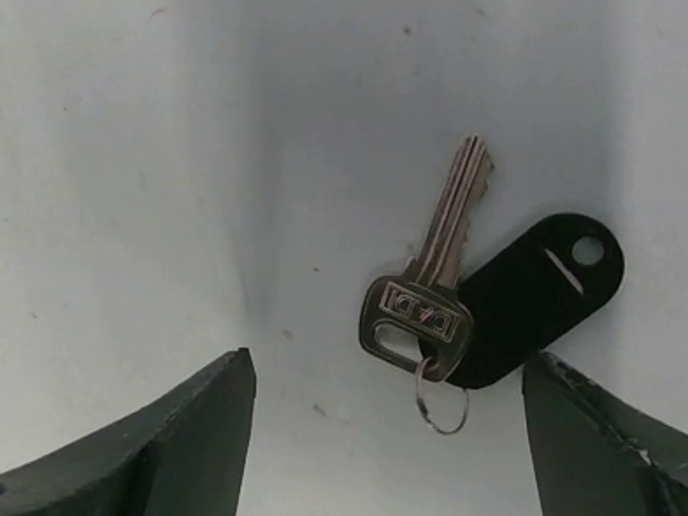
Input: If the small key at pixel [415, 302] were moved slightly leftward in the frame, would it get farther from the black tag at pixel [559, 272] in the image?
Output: Yes.
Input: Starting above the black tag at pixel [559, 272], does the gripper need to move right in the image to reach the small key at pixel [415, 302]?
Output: No.
